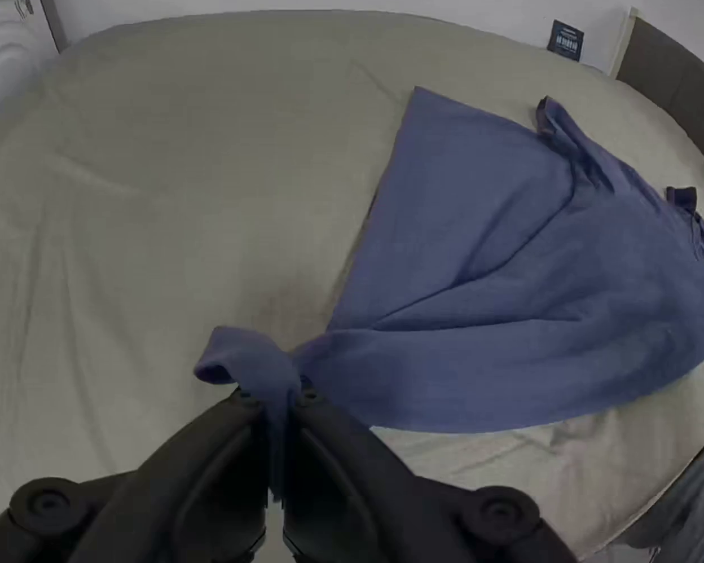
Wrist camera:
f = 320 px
Of pixel <230, 238> and pixel <62, 37>, the camera is farther from pixel <62, 37>.
Pixel <51, 33> is farther from the camera than pixel <79, 233> by 28 cm.
The range from the camera to pixel <27, 101> is 32 cm.
From where the picture was taken, pixel <466, 317> is about 20 cm away.
Measured from the camera, pixel <77, 444> is 13 cm away.
Pixel <230, 238> lies at a distance from pixel <79, 233> of about 14 cm.
The actual distance between pixel <62, 37> and pixel <27, 101> is close to 73 cm.
